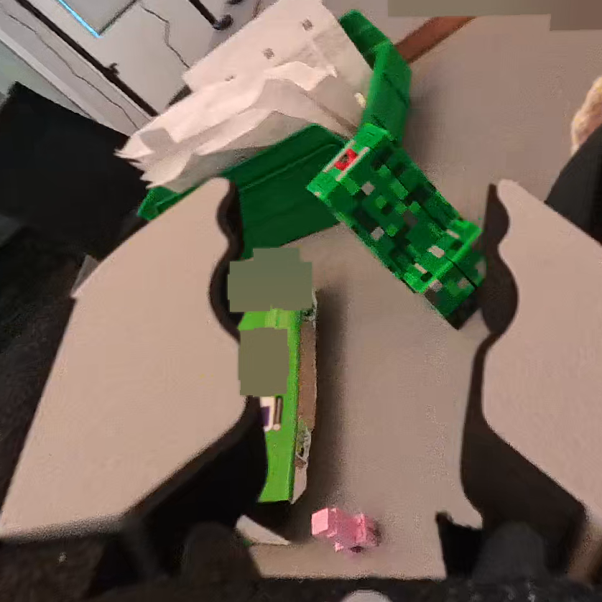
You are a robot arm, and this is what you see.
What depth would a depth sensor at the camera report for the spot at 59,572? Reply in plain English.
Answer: The range from the camera to the spot at 59,572 is 6.4 centimetres.
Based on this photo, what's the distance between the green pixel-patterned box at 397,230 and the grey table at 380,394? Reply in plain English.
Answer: Going straight from the green pixel-patterned box at 397,230 to the grey table at 380,394 covers 13.0 centimetres.
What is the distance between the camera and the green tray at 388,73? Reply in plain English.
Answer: Seen from the camera, the green tray at 388,73 lies at a depth of 60.0 centimetres.
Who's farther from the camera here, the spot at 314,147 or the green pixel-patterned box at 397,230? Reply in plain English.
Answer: Of the spot at 314,147 and the green pixel-patterned box at 397,230, the one with the larger depth is the spot at 314,147.
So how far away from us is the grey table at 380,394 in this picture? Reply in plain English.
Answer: The camera is separated from the grey table at 380,394 by 45.9 centimetres.
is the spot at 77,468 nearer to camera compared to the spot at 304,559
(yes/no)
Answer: Yes
